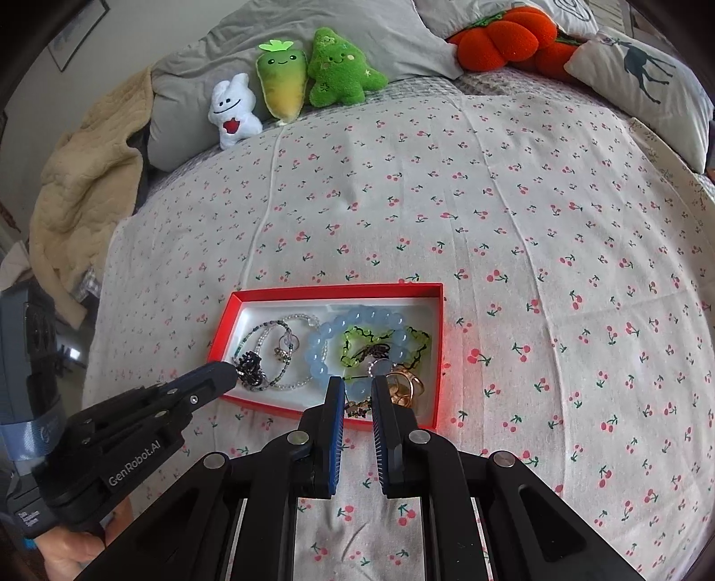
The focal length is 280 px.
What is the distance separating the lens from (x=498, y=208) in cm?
24.7

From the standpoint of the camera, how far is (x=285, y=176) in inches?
13.63

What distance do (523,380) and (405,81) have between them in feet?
2.20

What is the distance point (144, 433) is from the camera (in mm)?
82

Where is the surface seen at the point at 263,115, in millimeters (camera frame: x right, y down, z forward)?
(-214, -446, 472)

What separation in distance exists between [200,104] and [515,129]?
2.246 ft

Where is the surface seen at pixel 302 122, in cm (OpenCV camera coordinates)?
(-9.7, -33.0, 38.2)

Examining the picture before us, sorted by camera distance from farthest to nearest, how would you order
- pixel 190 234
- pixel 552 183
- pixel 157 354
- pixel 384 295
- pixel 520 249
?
1. pixel 190 234
2. pixel 157 354
3. pixel 552 183
4. pixel 520 249
5. pixel 384 295

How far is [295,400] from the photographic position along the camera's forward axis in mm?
180

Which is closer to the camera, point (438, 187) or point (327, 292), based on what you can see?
point (327, 292)

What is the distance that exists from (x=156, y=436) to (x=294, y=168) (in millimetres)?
366

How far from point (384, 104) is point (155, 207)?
1.588 ft

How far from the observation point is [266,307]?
0.22 m

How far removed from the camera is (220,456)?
0.06 m

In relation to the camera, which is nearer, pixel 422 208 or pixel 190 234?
pixel 422 208

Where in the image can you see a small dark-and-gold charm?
(358, 409)

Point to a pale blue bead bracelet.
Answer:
(326, 353)

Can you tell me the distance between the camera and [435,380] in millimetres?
152

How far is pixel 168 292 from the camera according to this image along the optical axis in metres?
0.33
